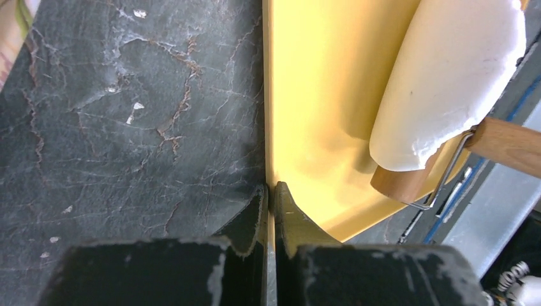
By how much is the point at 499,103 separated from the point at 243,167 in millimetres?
297

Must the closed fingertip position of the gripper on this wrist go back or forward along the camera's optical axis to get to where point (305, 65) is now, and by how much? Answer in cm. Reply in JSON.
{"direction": "back", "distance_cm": 2.0}

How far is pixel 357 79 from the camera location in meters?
0.15

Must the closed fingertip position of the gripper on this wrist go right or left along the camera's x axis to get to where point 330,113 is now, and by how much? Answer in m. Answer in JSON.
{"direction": "right", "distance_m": 0.033}

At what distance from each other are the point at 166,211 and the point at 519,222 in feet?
2.58

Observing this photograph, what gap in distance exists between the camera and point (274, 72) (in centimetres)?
12.0

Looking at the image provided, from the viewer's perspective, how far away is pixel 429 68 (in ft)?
0.44

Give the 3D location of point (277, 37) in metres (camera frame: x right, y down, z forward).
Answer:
(0.001, -0.049, 0.116)

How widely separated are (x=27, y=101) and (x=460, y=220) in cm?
45.1

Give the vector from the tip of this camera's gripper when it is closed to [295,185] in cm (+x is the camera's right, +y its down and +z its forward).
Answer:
(1.4, 0.0, 1.2)

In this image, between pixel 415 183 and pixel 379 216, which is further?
pixel 379 216

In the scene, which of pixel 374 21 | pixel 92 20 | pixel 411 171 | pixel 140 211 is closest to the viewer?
pixel 92 20

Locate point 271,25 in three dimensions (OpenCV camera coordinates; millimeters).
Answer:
(-1, -51, 110)

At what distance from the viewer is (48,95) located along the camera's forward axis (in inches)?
3.38

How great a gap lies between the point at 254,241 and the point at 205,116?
6.3cm

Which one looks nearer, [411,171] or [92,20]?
[92,20]

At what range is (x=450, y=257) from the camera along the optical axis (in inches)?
1.29

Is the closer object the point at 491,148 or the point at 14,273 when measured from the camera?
the point at 14,273

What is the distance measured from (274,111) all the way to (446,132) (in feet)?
0.28

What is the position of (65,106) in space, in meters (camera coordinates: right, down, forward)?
(-0.069, -0.016, 0.089)

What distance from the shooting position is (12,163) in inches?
3.47

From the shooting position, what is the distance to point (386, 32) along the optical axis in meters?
0.15

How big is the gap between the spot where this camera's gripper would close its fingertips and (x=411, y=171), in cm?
8.5

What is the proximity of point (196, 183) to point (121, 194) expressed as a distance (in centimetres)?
3.1

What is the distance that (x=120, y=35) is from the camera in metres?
0.09

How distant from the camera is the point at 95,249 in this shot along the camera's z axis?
3.3 cm

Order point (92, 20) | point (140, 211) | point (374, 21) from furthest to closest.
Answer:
point (374, 21) → point (140, 211) → point (92, 20)
